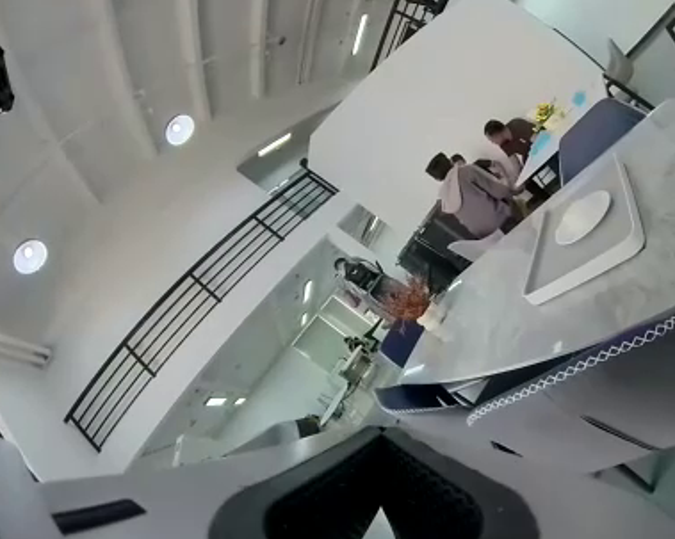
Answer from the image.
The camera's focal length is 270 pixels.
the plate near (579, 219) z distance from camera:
44 cm.
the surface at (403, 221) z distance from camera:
471 cm.
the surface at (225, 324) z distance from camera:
421 cm.
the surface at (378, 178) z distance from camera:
449 cm.
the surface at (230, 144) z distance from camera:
557 cm.
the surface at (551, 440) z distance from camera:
26 cm.
